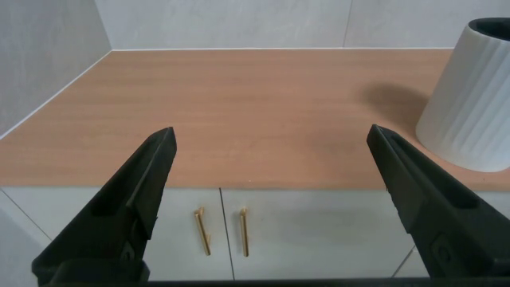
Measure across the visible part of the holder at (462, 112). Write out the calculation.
Real span ~ 21.2 cm
Edges: (462, 32), (462, 167)
Span in the image = 167 - 32 = 135 px
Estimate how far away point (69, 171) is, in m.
0.424
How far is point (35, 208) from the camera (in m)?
0.460
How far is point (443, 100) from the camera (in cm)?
41.5
